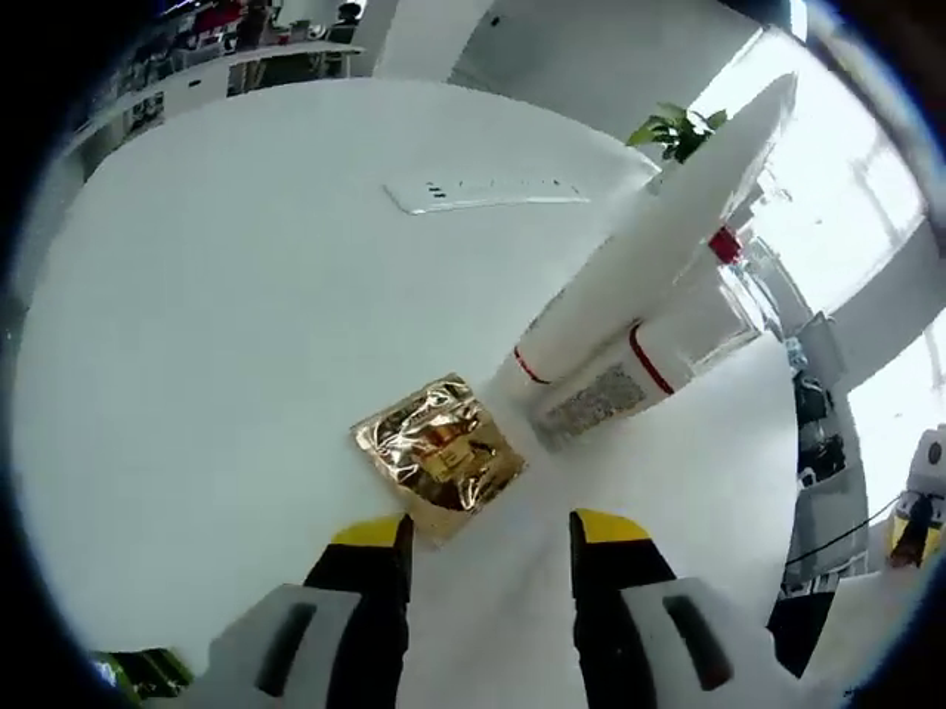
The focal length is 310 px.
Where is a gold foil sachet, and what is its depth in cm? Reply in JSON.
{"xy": [435, 443], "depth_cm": 13.8}
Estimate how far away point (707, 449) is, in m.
0.23
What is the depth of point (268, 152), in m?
0.20
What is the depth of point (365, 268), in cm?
17.8
